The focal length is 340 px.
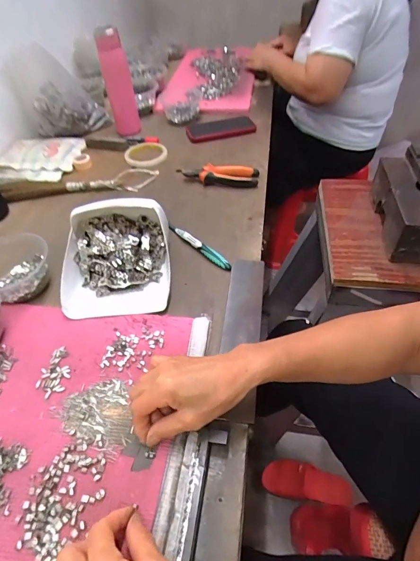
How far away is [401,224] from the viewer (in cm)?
52.8

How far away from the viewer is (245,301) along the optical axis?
1.583ft

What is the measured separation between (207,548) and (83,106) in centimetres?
91.2

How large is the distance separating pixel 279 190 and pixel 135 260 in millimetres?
920

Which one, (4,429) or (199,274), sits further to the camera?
(199,274)

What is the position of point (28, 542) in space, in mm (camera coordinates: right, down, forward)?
(-160, 232, 301)

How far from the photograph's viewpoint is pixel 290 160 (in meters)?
1.171

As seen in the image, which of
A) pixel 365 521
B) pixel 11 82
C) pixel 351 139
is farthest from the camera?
pixel 351 139

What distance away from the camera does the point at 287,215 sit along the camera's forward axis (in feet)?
4.753

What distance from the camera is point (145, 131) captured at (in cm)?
87.5

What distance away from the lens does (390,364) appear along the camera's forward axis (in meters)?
0.371

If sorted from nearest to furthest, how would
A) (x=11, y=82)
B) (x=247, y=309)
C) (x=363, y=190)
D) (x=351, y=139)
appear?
(x=247, y=309) → (x=363, y=190) → (x=11, y=82) → (x=351, y=139)

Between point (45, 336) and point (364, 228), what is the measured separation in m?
0.569

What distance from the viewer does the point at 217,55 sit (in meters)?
1.316

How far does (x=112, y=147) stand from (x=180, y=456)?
0.725m

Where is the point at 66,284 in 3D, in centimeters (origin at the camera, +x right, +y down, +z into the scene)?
(-20.5, 0.5, 48.5)

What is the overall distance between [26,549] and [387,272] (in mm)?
576

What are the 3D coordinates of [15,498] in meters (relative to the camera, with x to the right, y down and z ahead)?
(-0.186, 0.208, 0.325)

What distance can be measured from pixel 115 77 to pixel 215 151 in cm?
28.9

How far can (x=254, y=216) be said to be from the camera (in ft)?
2.036

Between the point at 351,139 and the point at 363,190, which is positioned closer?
the point at 363,190

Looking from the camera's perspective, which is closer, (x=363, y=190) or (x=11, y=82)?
(x=363, y=190)

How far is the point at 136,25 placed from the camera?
3.773ft
